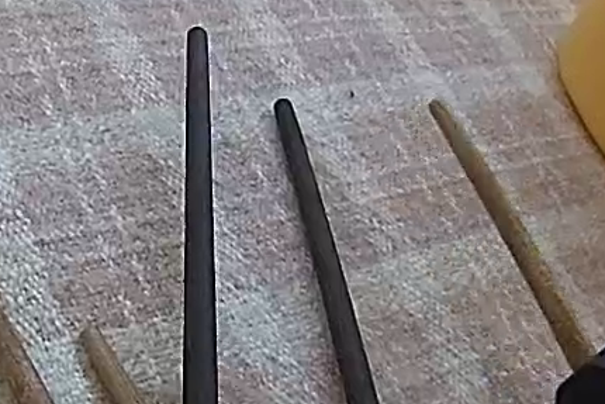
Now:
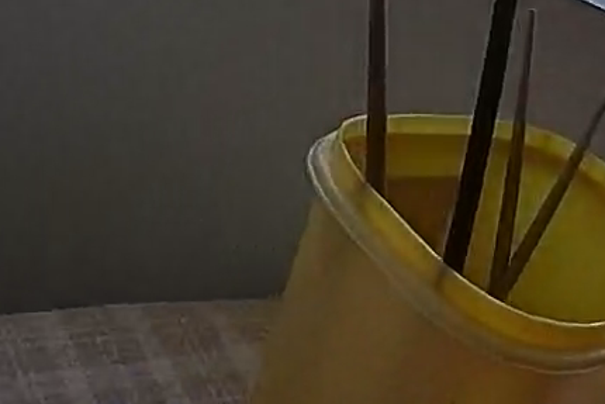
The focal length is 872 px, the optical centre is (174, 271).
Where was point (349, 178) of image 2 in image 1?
out of view
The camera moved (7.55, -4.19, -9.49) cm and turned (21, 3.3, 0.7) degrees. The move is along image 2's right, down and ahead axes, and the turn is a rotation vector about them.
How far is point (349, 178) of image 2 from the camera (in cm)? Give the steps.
Same point in image 1: out of view, so can't triangulate
Depth ~ 24.8 cm
